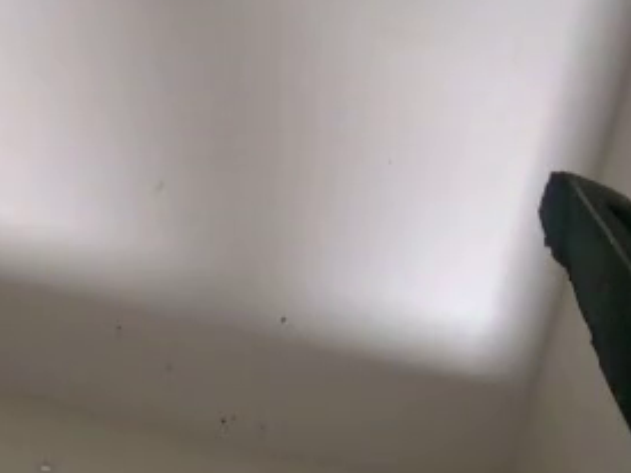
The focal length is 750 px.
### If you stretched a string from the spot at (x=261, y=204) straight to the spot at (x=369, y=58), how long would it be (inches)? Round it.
3 in

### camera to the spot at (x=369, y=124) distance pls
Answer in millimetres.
308 mm

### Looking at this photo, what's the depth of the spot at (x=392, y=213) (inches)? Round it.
13 in

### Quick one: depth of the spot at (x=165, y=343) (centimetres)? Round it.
33 cm

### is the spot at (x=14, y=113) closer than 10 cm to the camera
No

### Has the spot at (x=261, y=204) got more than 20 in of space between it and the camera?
No

